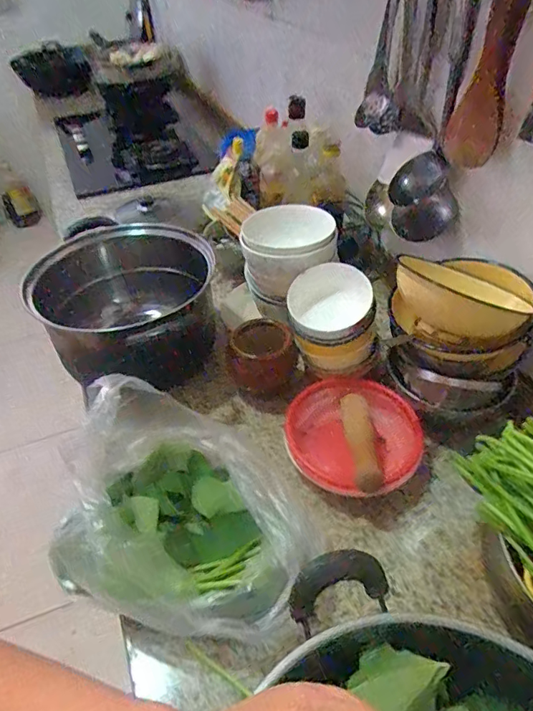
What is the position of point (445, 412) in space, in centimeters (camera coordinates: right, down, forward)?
(23.9, 7.6, 64.6)

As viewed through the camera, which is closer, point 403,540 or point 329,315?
point 403,540

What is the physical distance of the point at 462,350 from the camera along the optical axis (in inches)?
23.79

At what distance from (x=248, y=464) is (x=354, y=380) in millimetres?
201

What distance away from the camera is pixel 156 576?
0.475 metres

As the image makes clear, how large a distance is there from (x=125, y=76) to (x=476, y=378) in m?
1.234

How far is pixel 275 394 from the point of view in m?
0.766

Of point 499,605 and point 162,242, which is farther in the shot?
point 162,242

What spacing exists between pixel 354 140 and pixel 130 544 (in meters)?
0.721

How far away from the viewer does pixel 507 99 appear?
588 millimetres

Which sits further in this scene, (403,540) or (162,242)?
(162,242)

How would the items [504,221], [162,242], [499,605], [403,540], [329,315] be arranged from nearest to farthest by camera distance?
[499,605] < [403,540] < [504,221] < [329,315] < [162,242]

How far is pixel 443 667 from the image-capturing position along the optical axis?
367 millimetres

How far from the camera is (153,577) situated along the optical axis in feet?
1.559

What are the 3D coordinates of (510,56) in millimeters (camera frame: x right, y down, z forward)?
(284, -347, 561)

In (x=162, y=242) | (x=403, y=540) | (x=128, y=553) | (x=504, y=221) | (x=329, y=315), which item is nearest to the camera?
(x=128, y=553)

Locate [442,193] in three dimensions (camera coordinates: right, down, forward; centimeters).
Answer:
(25.6, -23.6, 70.3)

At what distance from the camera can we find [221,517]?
1.943ft

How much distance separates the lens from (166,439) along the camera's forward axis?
2.105 feet

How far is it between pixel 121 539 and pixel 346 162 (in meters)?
0.726

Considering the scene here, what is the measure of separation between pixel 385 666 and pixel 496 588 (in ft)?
0.731

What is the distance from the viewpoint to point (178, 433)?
2.099 ft

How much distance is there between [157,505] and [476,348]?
445mm
